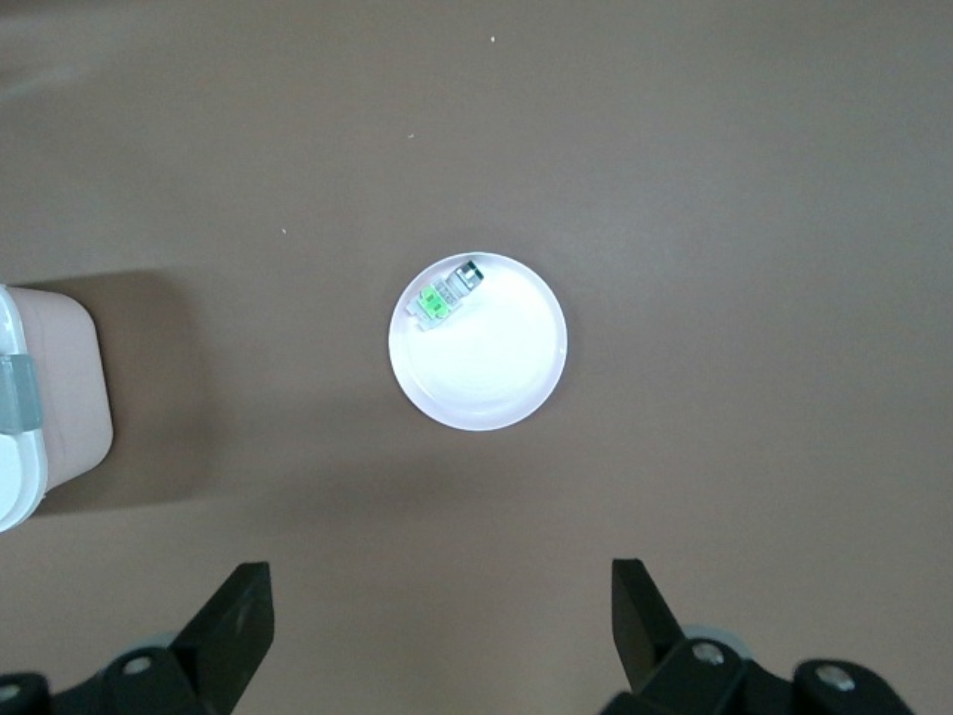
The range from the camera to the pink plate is 61.2 cm.
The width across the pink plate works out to 18.8 cm.
